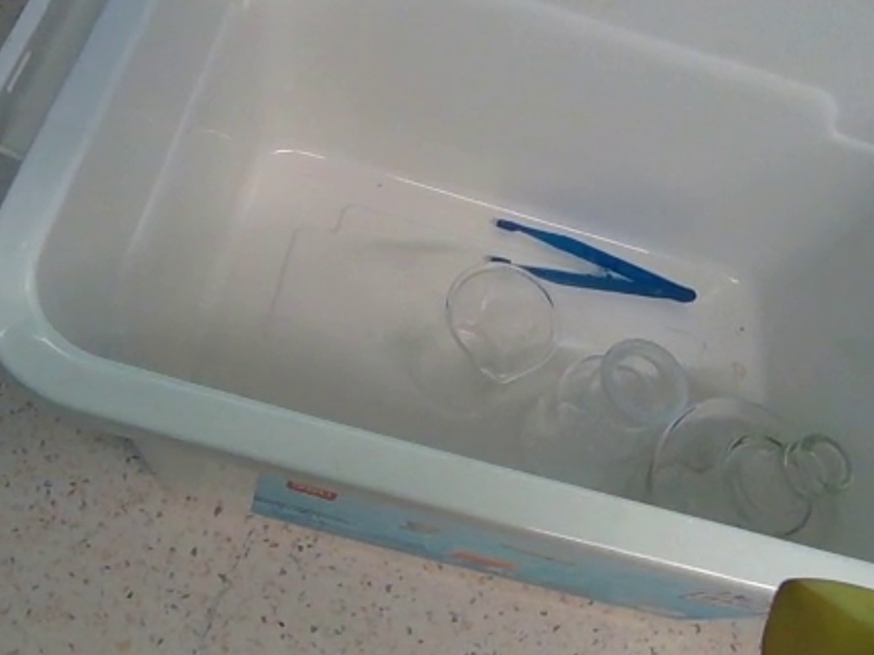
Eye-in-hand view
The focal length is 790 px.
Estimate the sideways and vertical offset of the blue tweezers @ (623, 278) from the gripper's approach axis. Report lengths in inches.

Right: 5.1 in; down: 3.5 in.

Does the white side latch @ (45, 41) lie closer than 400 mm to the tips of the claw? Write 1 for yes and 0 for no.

1

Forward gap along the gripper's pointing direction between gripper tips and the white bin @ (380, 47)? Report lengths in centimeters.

29.3 cm.

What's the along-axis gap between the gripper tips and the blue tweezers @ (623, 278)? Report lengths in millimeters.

311 mm.

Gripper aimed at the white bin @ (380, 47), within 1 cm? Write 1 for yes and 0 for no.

0

